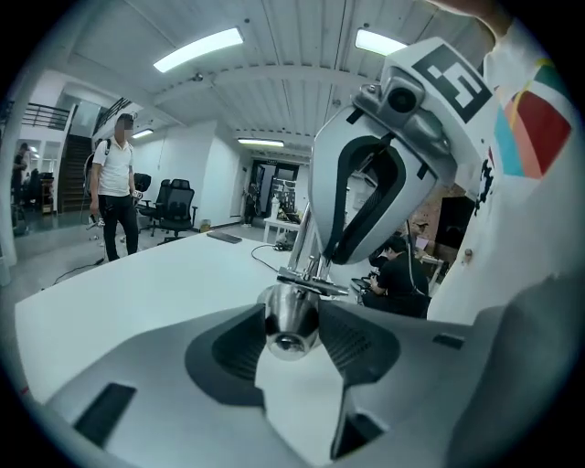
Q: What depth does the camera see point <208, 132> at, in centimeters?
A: It's about 242.9 cm away.
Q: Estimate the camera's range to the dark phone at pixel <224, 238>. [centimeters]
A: The camera is 57.1 cm from the dark phone at pixel <224, 238>.
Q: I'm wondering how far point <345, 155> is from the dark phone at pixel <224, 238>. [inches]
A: Estimated: 23.5 in.
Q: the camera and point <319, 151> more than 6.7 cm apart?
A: yes
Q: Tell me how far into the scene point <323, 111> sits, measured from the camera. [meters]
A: Approximately 2.001 m.
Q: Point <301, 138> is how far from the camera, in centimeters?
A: 306.6 cm from the camera.
